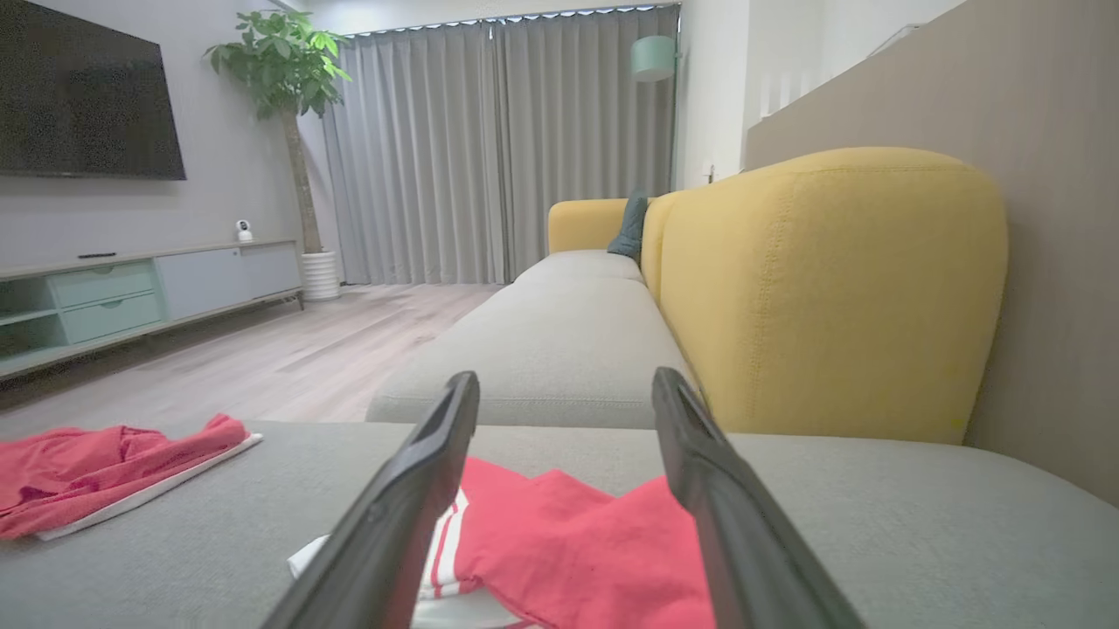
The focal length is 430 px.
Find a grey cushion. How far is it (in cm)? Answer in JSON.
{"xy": [565, 343], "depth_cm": 80.7}
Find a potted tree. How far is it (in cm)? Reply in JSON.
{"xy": [281, 58], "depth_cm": 274.4}
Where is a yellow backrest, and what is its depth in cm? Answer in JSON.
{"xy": [829, 273], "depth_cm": 50.0}
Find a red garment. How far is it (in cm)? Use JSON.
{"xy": [94, 468], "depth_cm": 38.1}
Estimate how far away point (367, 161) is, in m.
3.74
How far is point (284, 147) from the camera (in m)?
3.25
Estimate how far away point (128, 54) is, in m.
2.04
